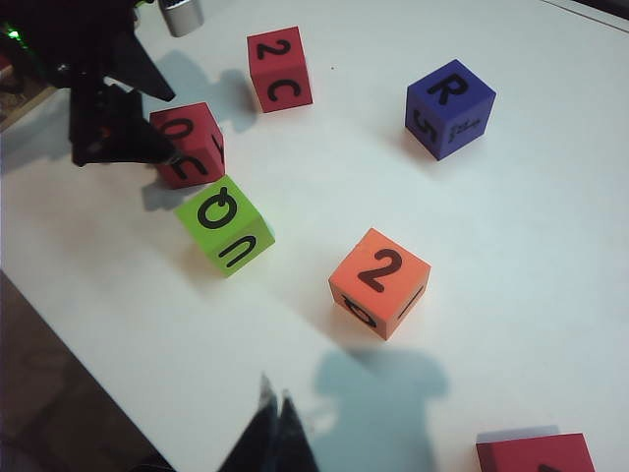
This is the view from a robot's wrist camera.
### how far do I still have to push forward to be even with the red cube @ (278, 71)
35.9 cm

### How much distance separates the camera from the orange block @ (378, 282)?
30.2 cm

### How far must I push the gripper forward so the fingertips line up with the lime-green block @ (219, 216)?
23.5 cm

### Is the gripper pointing at the red cube @ (278, 71) tightly enough, meaning within 1.8 cm?
No

### left or right of the gripper, the lime-green block @ (219, 216)?
Left

